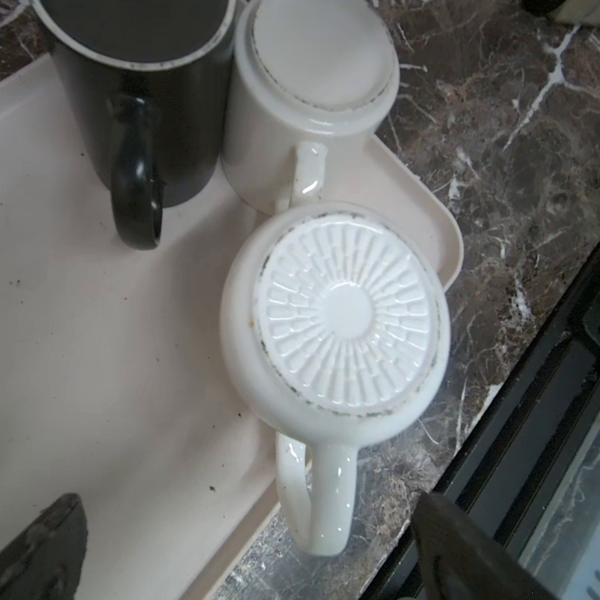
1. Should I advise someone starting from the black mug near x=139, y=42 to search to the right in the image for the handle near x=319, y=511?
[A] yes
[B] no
[A]
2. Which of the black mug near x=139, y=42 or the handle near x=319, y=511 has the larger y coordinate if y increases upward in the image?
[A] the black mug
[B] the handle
[A]
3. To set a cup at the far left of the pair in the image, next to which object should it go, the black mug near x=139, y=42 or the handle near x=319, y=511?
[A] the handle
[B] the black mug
[B]
